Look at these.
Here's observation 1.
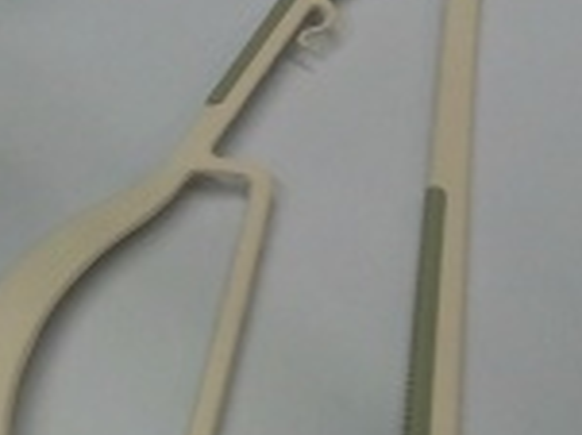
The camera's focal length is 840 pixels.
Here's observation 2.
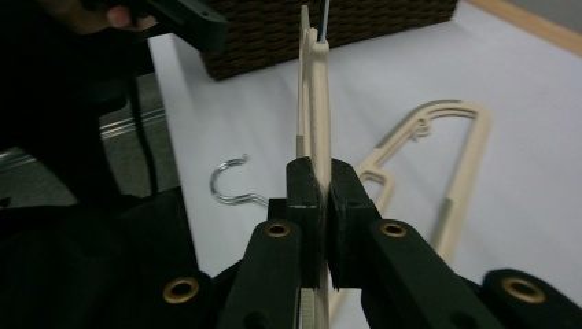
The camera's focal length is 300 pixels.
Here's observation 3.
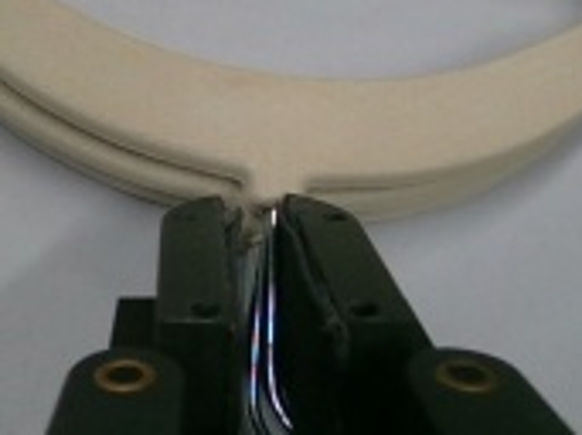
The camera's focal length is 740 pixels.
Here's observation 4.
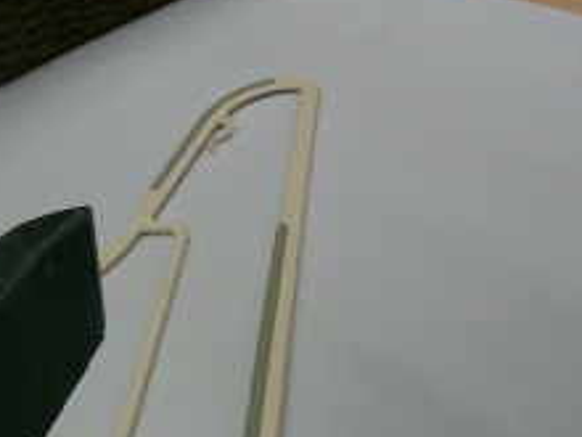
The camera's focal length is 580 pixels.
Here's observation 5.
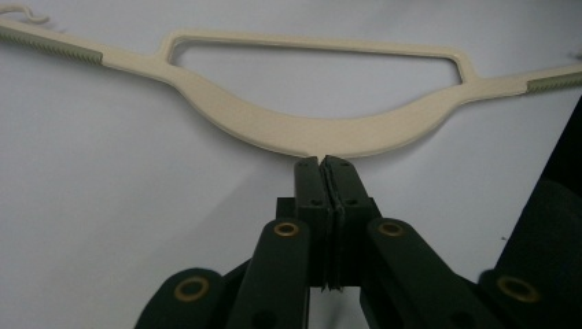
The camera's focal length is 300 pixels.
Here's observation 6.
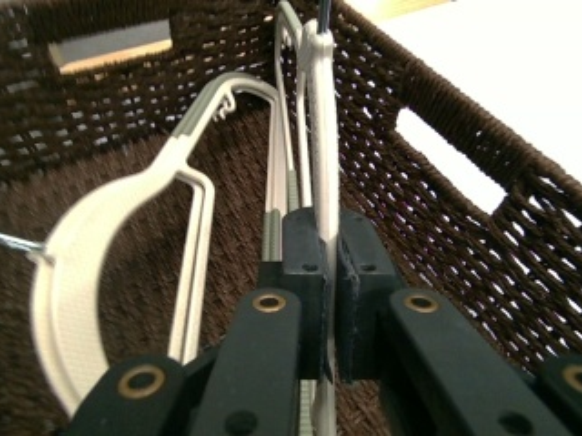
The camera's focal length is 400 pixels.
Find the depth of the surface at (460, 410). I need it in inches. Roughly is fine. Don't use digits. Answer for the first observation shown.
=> Eight inches.
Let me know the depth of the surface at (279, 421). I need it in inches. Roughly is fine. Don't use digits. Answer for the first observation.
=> Eight inches.
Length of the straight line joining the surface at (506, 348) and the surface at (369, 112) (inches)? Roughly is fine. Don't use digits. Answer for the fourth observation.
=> Seven inches.
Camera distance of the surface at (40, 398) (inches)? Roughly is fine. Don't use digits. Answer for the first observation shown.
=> Eight inches.
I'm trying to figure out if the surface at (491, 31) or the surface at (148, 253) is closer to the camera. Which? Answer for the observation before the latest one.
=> The surface at (148, 253).
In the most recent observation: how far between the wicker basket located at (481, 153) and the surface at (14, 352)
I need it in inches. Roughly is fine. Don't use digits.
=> Eleven inches.
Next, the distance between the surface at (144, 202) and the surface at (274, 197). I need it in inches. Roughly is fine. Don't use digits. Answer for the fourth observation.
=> Three inches.
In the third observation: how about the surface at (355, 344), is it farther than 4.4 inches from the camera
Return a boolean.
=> False
